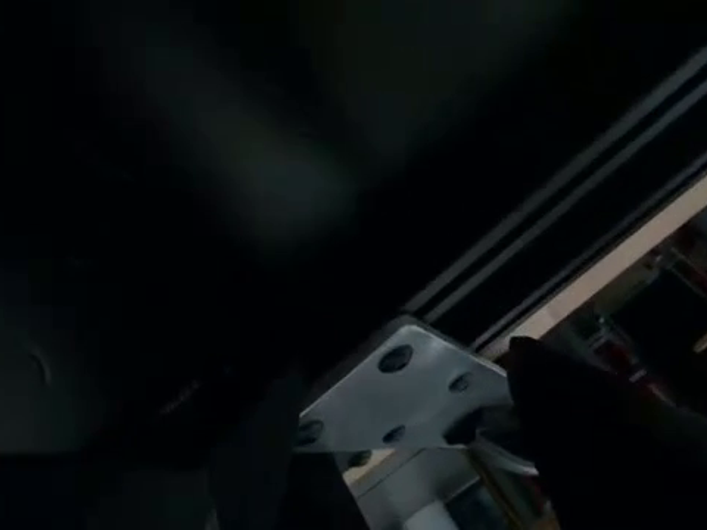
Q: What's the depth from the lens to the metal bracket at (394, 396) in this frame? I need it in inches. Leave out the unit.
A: 5.3
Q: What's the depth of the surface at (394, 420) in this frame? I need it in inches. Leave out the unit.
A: 5.9
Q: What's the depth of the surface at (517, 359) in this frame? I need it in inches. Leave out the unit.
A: 3.8
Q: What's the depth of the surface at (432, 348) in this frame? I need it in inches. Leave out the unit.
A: 4.8
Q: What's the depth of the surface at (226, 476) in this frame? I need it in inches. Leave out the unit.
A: 2.4
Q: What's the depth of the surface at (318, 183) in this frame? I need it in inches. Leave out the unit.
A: 3.7
